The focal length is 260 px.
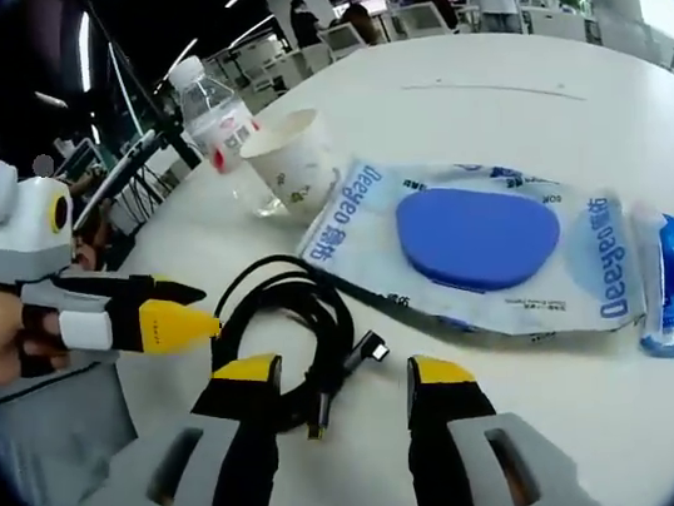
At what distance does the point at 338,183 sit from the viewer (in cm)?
19.8

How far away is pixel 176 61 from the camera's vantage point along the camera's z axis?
12.334 ft

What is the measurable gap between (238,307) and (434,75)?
1.502ft

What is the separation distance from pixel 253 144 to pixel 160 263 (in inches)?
9.52

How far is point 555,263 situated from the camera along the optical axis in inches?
4.28

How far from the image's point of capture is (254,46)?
4063 millimetres

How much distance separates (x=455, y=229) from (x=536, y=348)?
8.5 cm

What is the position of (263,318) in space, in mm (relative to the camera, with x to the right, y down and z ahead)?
(-52, 47, 181)

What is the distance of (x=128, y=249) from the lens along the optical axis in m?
0.430

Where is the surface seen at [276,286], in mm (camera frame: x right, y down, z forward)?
(-43, 24, 183)

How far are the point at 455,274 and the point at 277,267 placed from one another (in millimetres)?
137

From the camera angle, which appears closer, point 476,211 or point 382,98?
point 476,211

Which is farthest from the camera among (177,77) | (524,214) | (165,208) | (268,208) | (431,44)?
(431,44)

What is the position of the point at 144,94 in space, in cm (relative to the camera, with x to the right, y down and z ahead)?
(-49.2, -39.3, 44.4)

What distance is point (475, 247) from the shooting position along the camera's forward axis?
134 mm

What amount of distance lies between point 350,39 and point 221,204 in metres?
2.681

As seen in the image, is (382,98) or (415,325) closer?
(415,325)

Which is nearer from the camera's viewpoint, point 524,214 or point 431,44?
point 524,214

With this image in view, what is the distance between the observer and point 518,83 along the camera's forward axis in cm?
25.3

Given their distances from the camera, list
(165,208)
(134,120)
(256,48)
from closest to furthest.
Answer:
(134,120), (165,208), (256,48)

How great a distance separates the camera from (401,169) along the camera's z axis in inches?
7.93

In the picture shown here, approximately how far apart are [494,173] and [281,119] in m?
0.182

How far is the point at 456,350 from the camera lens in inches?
4.63
